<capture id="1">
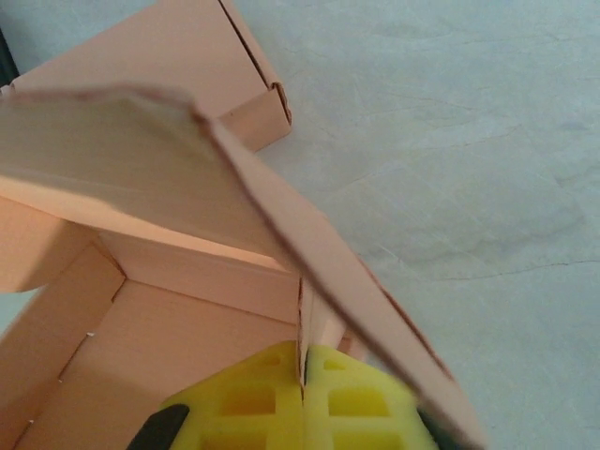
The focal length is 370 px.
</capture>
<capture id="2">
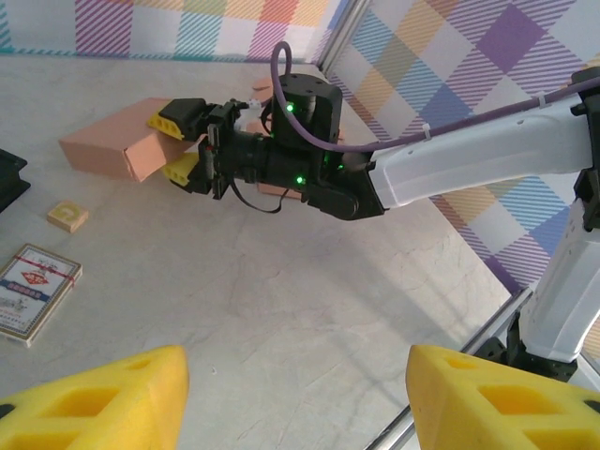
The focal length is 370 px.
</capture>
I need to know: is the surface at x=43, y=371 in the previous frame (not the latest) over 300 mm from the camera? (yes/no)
no
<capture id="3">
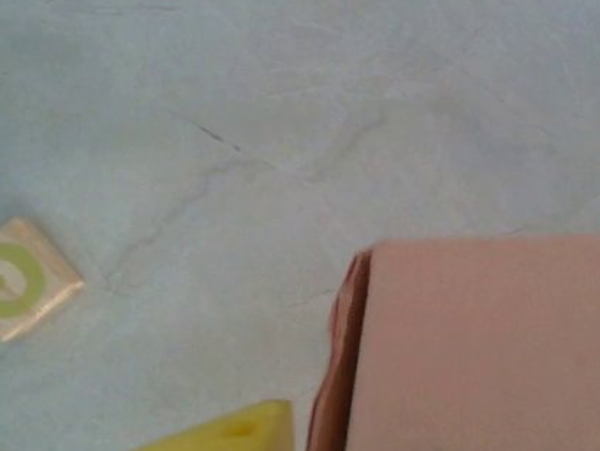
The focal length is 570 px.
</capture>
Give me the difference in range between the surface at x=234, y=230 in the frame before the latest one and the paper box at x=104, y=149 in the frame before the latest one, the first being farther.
126 mm
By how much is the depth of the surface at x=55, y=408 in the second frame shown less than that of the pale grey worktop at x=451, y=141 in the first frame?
145 mm
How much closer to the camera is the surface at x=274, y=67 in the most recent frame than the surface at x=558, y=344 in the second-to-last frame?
213 mm
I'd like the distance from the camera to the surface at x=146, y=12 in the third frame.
224 mm
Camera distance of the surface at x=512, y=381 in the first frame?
169 mm
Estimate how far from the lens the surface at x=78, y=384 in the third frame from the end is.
202 mm
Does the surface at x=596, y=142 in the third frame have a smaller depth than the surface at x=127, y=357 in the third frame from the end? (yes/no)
no
